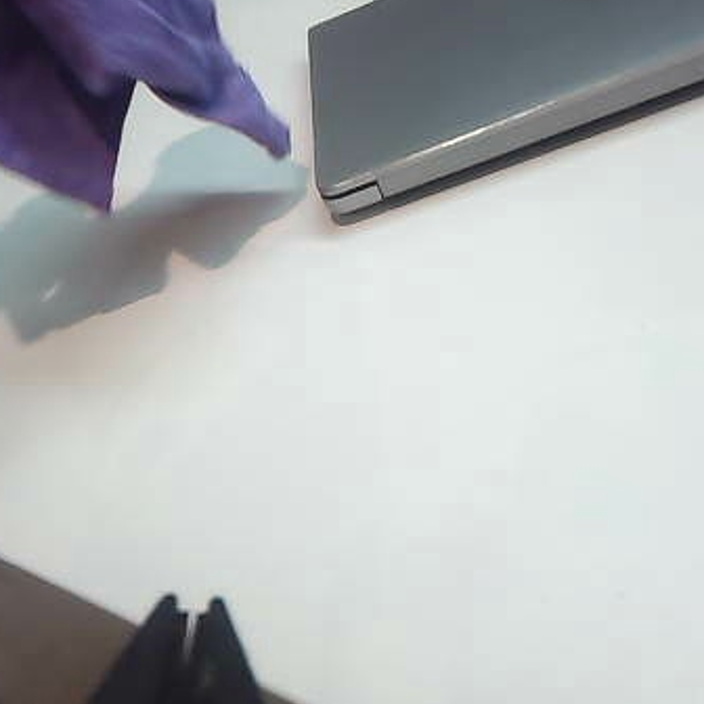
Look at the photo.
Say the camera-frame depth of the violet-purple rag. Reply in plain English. About 40.6 centimetres.
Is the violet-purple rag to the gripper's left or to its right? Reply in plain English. Going by the photo, left.
